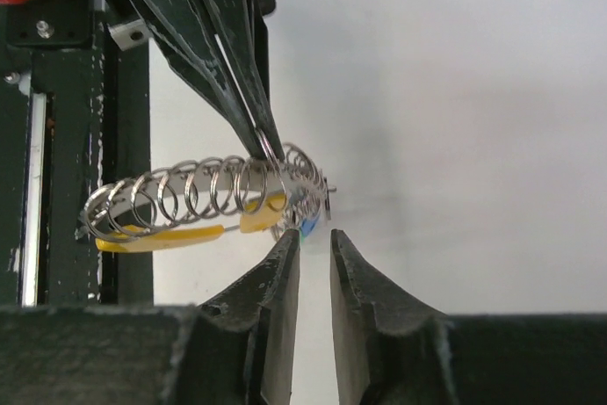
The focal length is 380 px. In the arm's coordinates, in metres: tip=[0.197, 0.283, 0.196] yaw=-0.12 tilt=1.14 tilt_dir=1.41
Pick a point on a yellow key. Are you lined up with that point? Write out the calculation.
Yellow key: at (256, 222)
Where the gripper would land if lowered straight down: (293, 266)
Error right in the image ≈ -0.023 m
Error up in the image ≈ 0.007 m
Image right, in the arm's axes = (cos(yaw), sin(yaw)) = (cos(-0.12), sin(-0.12)) = (0.993, -0.120)
Image up, in the arm's axes = (-sin(yaw), cos(yaw)) = (0.120, 0.993)
Move = error right · image right + error up · image up = -0.023 · (0.993, -0.120) + 0.007 · (0.120, 0.993) = (-0.022, 0.010) m
Goal = tip + move = (0.197, 0.283) + (-0.022, 0.010) = (0.175, 0.293) m
Length of the move = √((-0.022)² + 0.010²) = 0.024 m
Lined up (within 0.02 m)? 0.024 ≥ 0.02, so no
